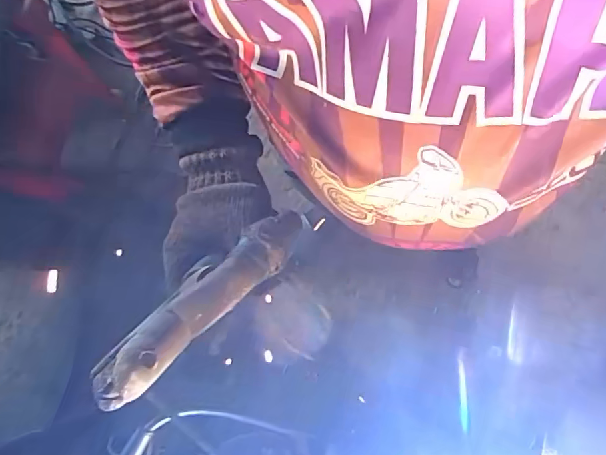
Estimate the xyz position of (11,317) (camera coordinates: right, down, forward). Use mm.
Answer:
(-750, 232, 1268)

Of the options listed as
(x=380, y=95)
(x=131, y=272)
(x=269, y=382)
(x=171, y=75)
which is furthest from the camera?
(x=131, y=272)

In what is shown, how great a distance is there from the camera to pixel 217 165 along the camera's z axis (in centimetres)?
37.2

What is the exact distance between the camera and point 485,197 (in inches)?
10.75

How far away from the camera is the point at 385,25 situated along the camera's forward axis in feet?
0.744

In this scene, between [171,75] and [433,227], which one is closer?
[433,227]

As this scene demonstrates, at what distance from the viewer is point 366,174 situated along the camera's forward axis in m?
0.282

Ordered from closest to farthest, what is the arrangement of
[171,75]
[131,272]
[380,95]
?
1. [380,95]
2. [171,75]
3. [131,272]

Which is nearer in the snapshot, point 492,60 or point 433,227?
point 492,60

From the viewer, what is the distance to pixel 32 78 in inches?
48.13

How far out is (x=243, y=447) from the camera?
1.007 metres

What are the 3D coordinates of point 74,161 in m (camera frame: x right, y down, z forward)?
(-0.595, -0.172, 1.274)

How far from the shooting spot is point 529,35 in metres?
0.204

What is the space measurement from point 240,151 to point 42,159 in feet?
3.371

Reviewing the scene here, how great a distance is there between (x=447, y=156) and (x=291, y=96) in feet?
0.330

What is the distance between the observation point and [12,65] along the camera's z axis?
1.167 metres

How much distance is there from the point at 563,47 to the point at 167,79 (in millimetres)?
281

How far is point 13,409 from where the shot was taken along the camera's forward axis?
1262 mm

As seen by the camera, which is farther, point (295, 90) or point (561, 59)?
point (295, 90)

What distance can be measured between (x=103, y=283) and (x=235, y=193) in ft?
3.270

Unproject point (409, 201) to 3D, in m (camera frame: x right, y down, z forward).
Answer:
(0.066, -0.016, 0.288)

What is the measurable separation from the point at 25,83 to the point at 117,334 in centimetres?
65.6

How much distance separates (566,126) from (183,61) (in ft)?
0.886
